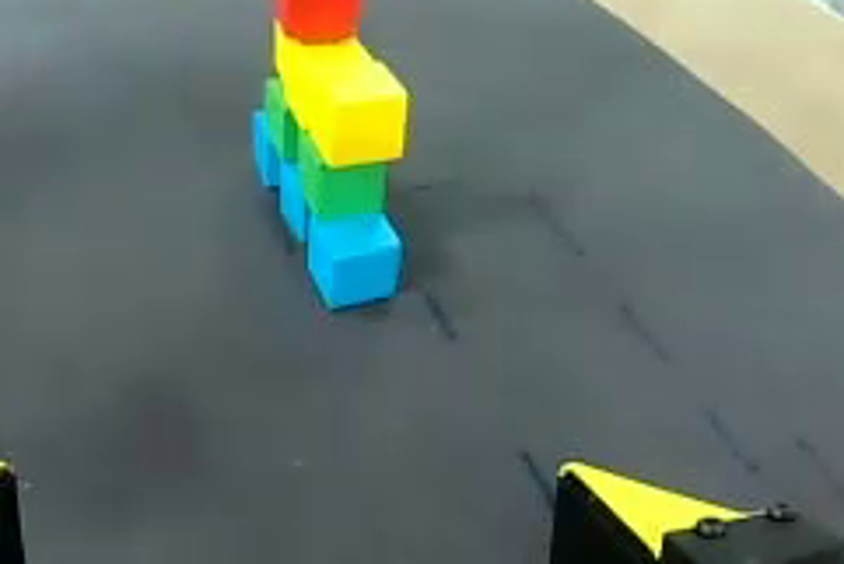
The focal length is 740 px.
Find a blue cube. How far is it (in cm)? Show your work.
Location: (348, 250)
Endpoints: (349, 220), (363, 303)
Span in pixels = √((363 − 349)² + (303 − 220)²) = 84 px
Physical span ≈ 3.5 cm
Depth = focal length × physical span / span in pixels = 740 × 3.5 / 84 = 30.8 cm
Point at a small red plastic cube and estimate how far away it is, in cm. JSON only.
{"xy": [316, 5], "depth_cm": 29.7}
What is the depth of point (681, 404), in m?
0.265
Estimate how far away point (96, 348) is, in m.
0.288
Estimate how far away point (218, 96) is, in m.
0.452
